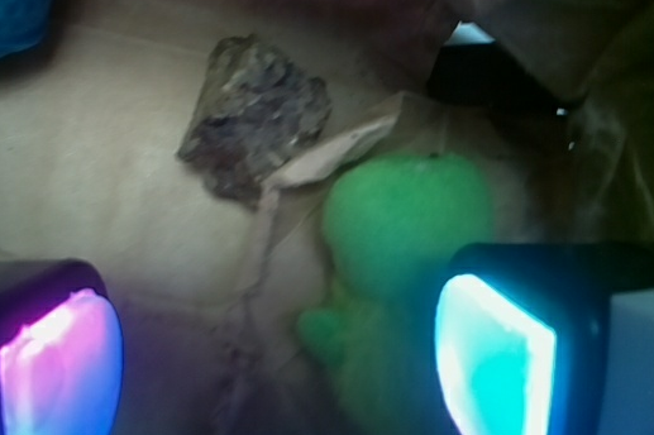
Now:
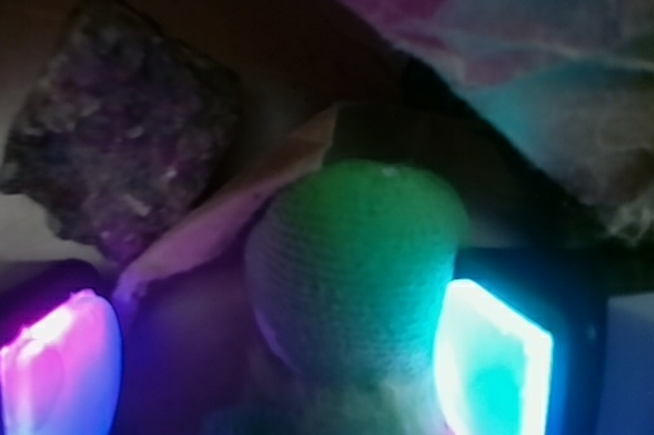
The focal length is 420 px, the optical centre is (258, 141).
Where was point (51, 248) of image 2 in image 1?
[198, 202]
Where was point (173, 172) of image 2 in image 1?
[296, 139]
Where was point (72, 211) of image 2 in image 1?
[228, 170]
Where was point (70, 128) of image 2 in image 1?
[239, 113]
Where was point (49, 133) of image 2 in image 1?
[227, 117]
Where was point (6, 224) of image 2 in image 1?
[168, 187]
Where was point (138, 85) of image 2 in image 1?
[279, 87]
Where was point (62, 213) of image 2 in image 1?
[220, 173]
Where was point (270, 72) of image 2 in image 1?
[336, 82]
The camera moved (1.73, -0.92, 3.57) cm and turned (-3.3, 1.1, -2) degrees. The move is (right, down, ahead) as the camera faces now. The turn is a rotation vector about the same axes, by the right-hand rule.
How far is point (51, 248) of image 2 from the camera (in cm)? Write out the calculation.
In image 1: (198, 202)
Lens distortion: small
With the camera's turn undone = (198, 202) rotated by (3.3, -1.1, 2) degrees = (189, 175)
Disparity in x = 189 - 51 = 138 px
Pixels from centre = 189 - 258 = -69 px
Depth = (focal length · move right - pixels from centre · move ahead) / disparity = (420 · 1.73 - (-69) · 3.57) / 138 = (726.6 - (-246.33)) / 138 = 972.93 / 138 = 7.1 cm
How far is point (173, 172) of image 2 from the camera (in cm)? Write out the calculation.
In image 1: (296, 139)
Lens distortion: small
With the camera's turn undone = (296, 139) rotated by (3.3, -1.1, 2) degrees = (288, 116)
Disparity in x = 288 - 173 = 115 px
Pixels from centre = 288 - 258 = 30 px
Depth = (focal length · move right - pixels from centre · move ahead) / disparity = (420 · 1.73 - 30 · 3.57) / 115 = (726.6 - 107.1) / 115 = 619.5 / 115 = 5.4 cm
